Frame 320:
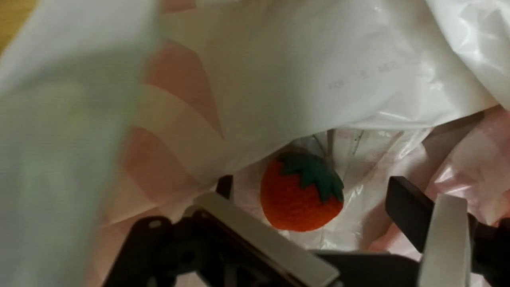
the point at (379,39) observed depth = 13.5 centimetres.
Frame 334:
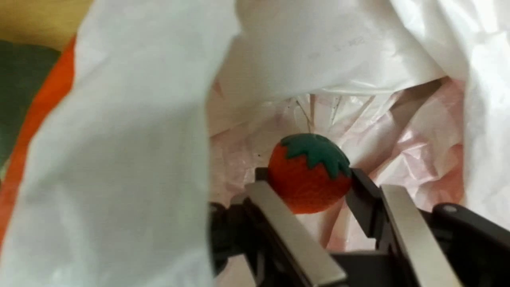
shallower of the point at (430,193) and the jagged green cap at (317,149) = The jagged green cap at (317,149).
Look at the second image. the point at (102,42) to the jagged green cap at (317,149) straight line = 10.5 centimetres.
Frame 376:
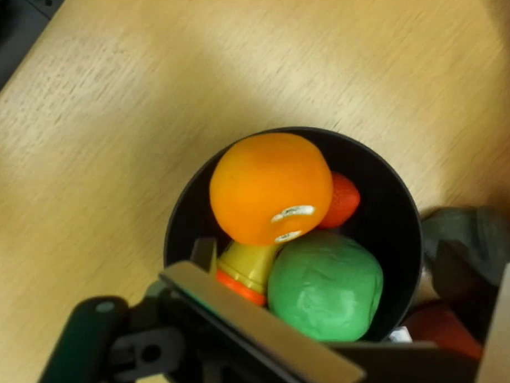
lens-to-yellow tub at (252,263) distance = 28.8 centimetres.
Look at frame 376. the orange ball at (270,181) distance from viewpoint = 22.2 centimetres.
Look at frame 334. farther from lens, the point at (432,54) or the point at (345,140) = The point at (345,140).
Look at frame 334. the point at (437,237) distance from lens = 11.2 centimetres.
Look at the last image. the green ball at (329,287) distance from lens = 26.1 centimetres.
